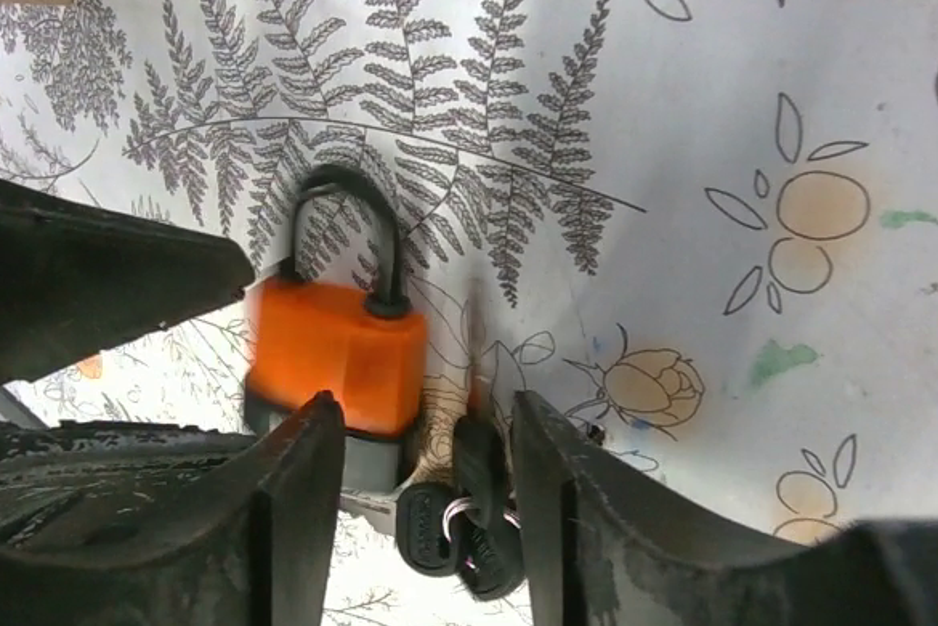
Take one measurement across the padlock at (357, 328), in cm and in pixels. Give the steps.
Physical size ≈ 4.0 cm
Opposite edges: (252, 318), (427, 335)
Apparent size = √((427 - 252)² + (335 - 318)²) = 176 px
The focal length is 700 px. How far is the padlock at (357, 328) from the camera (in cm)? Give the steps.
Distance from the camera = focal length × physical size / apparent size = 700 × 4.0 / 176 = 15.9 cm
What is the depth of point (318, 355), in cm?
15.3
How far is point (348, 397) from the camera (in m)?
0.15
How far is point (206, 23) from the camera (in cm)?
17.6
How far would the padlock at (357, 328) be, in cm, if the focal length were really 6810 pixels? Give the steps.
Distance from the camera = focal length × physical size / apparent size = 6810 × 4.0 / 176 = 154.8 cm
